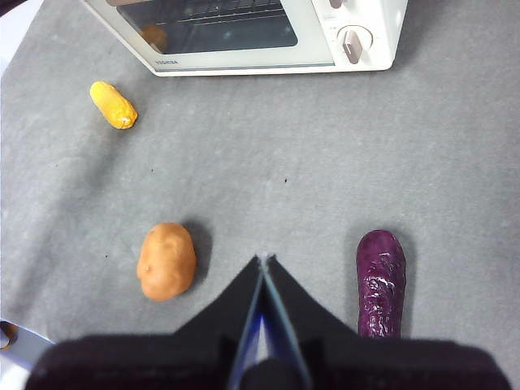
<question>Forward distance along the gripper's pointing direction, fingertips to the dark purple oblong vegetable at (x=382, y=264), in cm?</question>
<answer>16.3 centimeters.</answer>
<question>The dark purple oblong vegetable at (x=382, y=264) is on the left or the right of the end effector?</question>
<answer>Right.</answer>
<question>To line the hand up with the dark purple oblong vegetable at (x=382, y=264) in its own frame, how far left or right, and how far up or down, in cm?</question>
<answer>Right: 10.2 centimeters / down: 10.2 centimeters.</answer>
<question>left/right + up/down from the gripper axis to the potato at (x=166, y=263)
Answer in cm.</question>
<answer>Left: 10.9 centimeters / down: 14.5 centimeters.</answer>
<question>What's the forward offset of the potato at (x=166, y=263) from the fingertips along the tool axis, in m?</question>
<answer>0.232 meters.</answer>
